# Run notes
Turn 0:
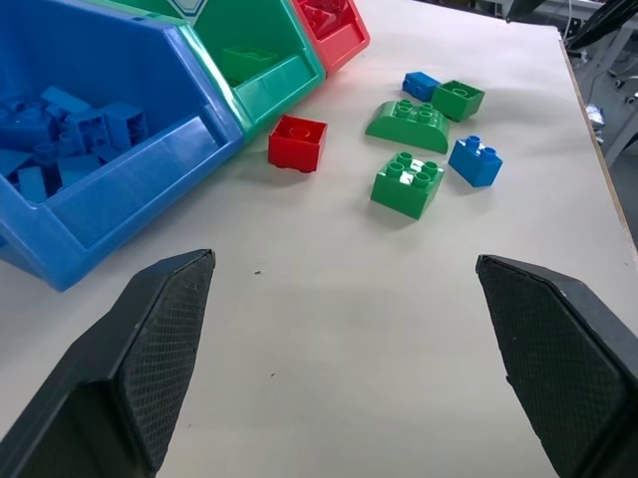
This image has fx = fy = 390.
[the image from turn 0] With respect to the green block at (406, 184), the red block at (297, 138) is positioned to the left in the frame.
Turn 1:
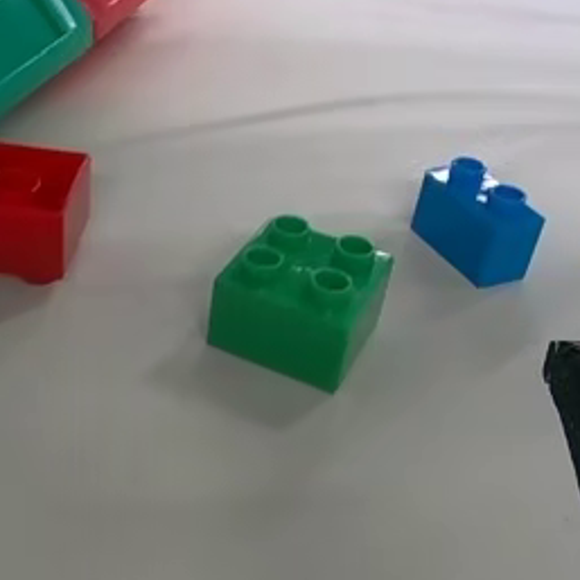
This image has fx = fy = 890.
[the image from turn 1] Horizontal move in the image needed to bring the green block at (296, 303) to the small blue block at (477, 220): right.
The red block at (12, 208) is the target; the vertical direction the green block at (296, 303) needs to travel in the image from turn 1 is up.
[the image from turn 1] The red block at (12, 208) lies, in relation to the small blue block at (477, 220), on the left side of it in the image.
